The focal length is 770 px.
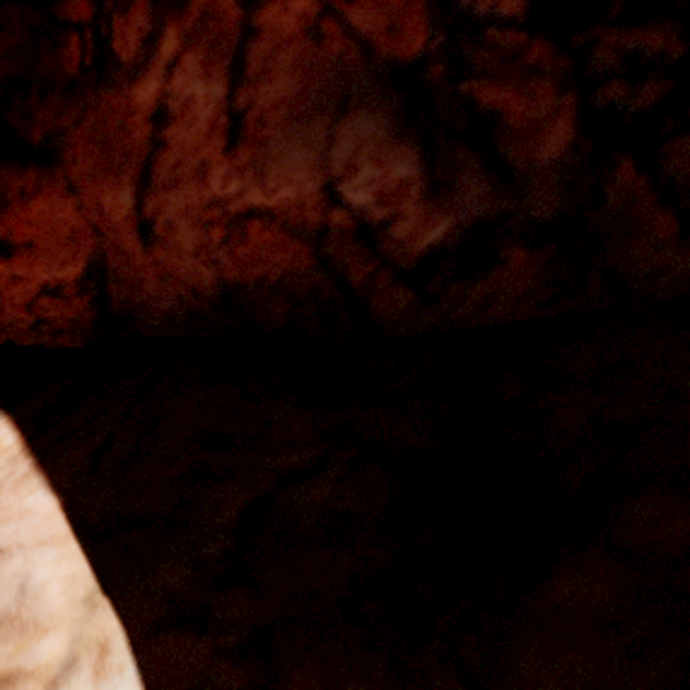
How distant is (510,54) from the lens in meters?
4.52

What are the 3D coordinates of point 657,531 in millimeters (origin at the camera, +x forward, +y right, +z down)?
(3558, 1354, 845)

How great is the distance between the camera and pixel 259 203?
4.86 meters

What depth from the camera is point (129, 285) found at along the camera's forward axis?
5401 mm

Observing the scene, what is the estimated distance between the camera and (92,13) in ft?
16.0

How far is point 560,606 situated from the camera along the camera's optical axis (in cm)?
336

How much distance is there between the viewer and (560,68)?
4.60 meters

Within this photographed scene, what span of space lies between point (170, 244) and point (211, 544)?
2101 millimetres

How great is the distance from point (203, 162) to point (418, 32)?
1431 millimetres

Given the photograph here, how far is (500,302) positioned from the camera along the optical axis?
490 centimetres

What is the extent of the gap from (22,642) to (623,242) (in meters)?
3.97

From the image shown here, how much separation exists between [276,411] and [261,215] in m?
1.23

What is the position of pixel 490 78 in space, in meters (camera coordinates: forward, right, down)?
(4.51, 0.76, -1.43)

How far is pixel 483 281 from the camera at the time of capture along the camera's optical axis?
4.86 m

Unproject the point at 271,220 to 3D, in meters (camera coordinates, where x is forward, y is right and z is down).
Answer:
(4.89, -0.49, -0.76)

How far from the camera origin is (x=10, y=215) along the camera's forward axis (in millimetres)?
5127

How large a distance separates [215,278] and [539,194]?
80.2 inches
